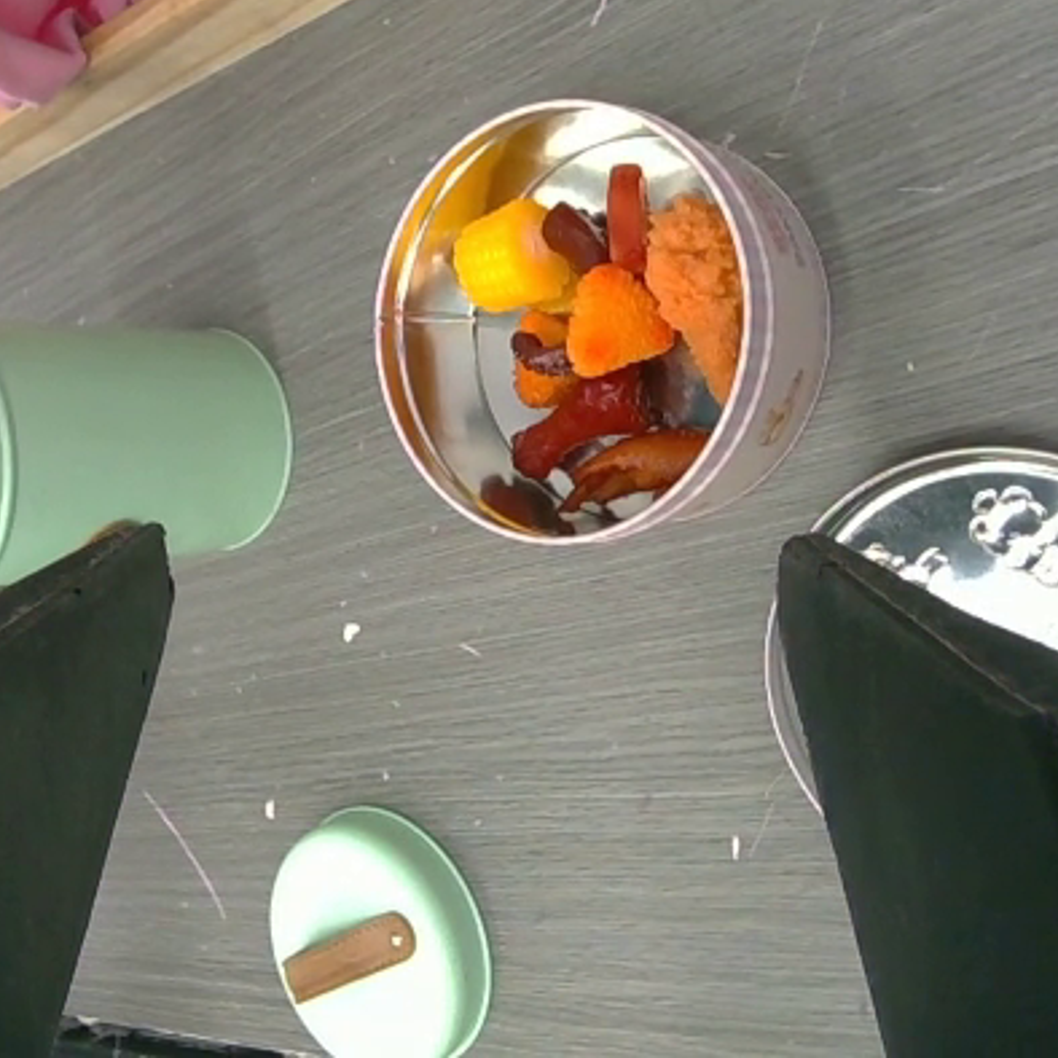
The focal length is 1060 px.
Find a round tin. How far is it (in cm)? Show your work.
Location: (441, 353)
Edges: (377, 322), (828, 322)
Size in pixels = 828 - 377 = 451 px
Physical size ≈ 14.8 cm
Distance = focal length × physical size / size in pixels = 1060 × 14.8 / 451 = 34.8 cm
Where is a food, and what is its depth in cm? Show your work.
Location: (694, 277)
Edges: (679, 197), (712, 393)
Size in pixels = √((712 - 679)² + (393 - 197)²) = 199 px
Physical size ≈ 6.2 cm
Distance = focal length × physical size / size in pixels = 1060 × 6.2 / 199 = 33.0 cm
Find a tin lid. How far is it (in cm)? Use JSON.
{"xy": [1045, 546], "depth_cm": 29.9}
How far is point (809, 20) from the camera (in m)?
0.334
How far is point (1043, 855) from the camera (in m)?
0.080
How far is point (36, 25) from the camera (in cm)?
45.7
